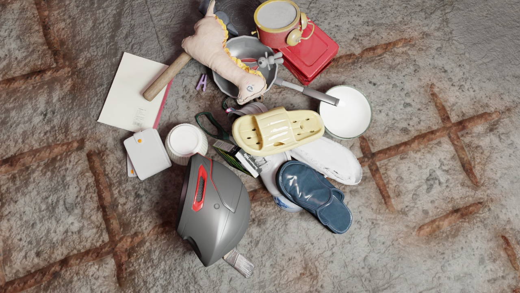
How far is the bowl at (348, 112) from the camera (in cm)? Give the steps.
Opposite edges: (345, 84), (345, 139)
True span across the view: about 15.3 cm
Span in pixels = 139 - 84 = 55 px
Focal length: about 370 px
Depth = focal length * true span / span in pixels = 370 * 15.3 / 55 = 102.9 cm
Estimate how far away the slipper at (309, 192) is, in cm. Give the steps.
Opposite edges: (278, 169), (351, 223)
True span across the view: about 23.0 cm
Span in pixels = sqrt((351 - 278)^2 + (223 - 169)^2) = 91 px
Depth = focal length * true span / span in pixels = 370 * 23.0 / 91 = 93.5 cm
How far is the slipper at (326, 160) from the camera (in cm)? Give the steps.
Opposite edges: (298, 146), (359, 182)
True span across the view: about 19.2 cm
Span in pixels = sqrt((359 - 298)^2 + (182 - 146)^2) = 71 px
Depth = focal length * true span / span in pixels = 370 * 19.2 / 71 = 100.1 cm
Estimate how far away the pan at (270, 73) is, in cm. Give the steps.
Opposite edges: (217, 87), (334, 96)
True span across the view: about 31.8 cm
Span in pixels = sqrt((334 - 217)^2 + (96 - 87)^2) = 117 px
Depth = focal length * true span / span in pixels = 370 * 31.8 / 117 = 100.6 cm
